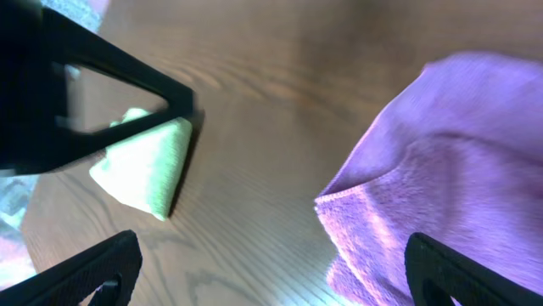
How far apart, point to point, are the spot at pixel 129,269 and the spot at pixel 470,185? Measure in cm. Approximately 17.9 cm
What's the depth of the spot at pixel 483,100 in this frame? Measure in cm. Approximately 17.0 cm
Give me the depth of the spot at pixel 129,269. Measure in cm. Approximately 9.0 cm
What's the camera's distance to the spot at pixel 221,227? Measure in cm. Approximately 29.2 cm
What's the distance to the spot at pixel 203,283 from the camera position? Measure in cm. Approximately 29.1 cm
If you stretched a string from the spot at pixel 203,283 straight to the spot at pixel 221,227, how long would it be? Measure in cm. Approximately 6.3 cm
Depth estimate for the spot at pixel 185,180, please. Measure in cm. Approximately 34.3 cm
